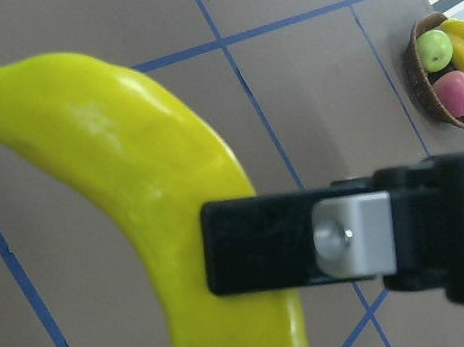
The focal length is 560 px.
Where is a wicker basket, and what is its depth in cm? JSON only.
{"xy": [419, 81], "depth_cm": 102.2}
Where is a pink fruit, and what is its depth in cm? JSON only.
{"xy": [456, 93], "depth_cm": 101.1}
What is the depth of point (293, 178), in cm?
70.9
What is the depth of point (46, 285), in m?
0.444
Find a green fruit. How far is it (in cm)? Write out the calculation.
Position in the image: (434, 46)
Edges: (429, 31), (441, 68)
Span in pixels = sqrt((441 - 429)**2 + (68 - 31)**2) = 39 px
Real span ~ 7.0 cm
Distance = focal length * real span / span in pixels = 560 * 7.0 / 39 = 100.5 cm
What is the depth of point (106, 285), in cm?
48.1
